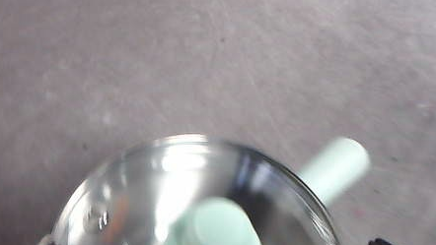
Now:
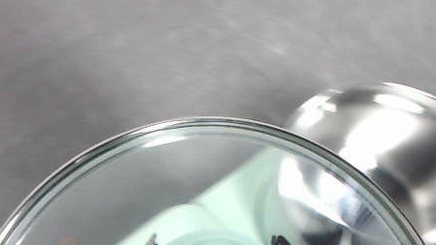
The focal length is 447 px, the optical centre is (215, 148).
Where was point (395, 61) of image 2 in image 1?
[231, 118]
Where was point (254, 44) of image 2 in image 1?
[77, 115]
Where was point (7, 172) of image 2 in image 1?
out of view
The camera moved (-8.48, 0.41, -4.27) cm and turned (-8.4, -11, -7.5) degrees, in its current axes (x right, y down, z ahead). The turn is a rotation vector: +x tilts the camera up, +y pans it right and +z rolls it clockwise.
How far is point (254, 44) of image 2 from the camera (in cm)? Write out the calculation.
Same point in image 1: (77, 115)
Lens distortion: small
Without the rotation = (77, 115) rotated by (8.4, 11, 7.5) degrees = (174, 38)
Parallax in x = 174 - 254 = -80 px
Pixels from centre = 174 - 215 = -41 px
Depth = (focal length · move right - pixels from centre · move ahead) / parallax = (447 · (-8.48) - (-41) · (-4.27)) / (-80) = (-3790.56 - 175.07) / (-80) = -3965.63 / (-80) = 49.6 cm
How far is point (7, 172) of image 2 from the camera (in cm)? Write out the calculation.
Same point in image 1: out of view, so can't triangulate
Estimated depth ≈ 41.7 cm
